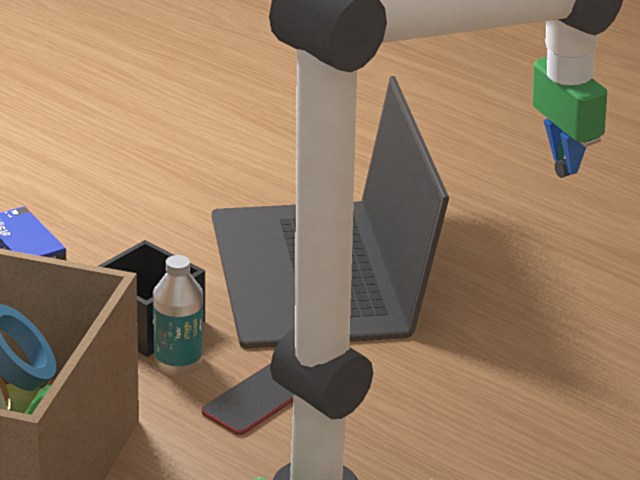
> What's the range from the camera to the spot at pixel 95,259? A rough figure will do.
2.5 metres
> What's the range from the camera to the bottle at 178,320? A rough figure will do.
2.2 metres
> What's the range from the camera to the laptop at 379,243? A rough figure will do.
2.5 metres
